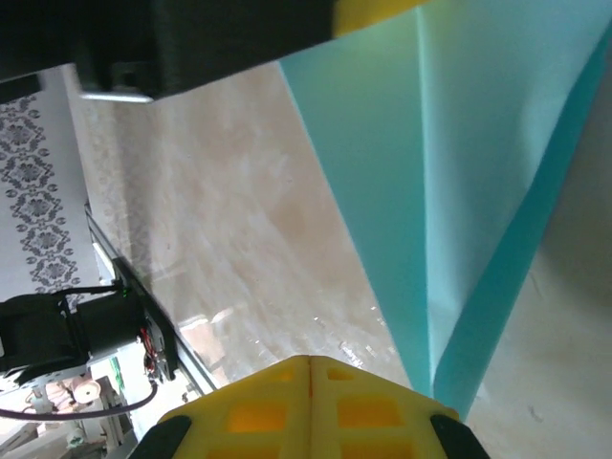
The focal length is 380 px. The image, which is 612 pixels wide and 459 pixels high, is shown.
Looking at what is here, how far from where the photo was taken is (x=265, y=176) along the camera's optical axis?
16.9cm

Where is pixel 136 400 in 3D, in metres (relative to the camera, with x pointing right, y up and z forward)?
(-0.317, -0.311, 0.695)

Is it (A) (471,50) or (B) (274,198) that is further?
(B) (274,198)

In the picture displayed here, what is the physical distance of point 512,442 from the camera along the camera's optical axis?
102mm

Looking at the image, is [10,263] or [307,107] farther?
[10,263]

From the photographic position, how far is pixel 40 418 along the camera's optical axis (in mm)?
345

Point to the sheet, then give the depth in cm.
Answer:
(449, 191), 9.8 cm

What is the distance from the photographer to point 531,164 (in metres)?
0.08

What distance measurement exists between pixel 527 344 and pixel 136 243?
15.44 inches

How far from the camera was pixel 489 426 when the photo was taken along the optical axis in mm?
106

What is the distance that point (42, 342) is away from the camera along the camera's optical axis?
35.4 centimetres

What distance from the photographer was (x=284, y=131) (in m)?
0.15

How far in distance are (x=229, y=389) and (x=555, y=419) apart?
79 mm

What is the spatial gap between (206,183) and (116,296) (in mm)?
275

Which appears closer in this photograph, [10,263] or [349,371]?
[349,371]

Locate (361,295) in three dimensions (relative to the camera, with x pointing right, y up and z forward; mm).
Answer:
(20, -23, 136)

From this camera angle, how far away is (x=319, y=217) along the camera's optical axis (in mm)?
145
